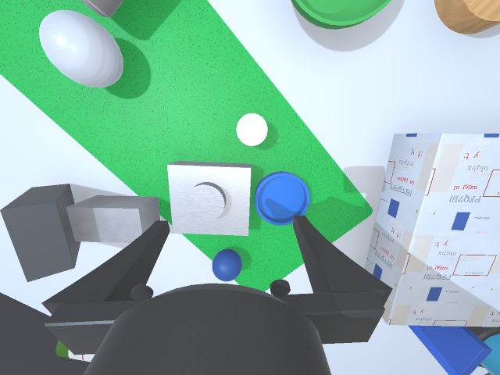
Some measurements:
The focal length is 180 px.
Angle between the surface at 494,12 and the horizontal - 0°
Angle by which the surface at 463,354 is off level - 90°
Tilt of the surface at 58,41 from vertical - 82°
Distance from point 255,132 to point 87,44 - 156 millimeters
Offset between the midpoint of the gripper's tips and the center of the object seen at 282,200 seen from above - 57 millimeters
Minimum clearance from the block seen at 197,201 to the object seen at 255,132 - 23 millimeters
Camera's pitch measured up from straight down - 16°
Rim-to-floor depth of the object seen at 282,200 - 11 millimeters
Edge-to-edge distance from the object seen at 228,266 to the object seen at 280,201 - 59 millimeters
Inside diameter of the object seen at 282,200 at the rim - 60 millimeters
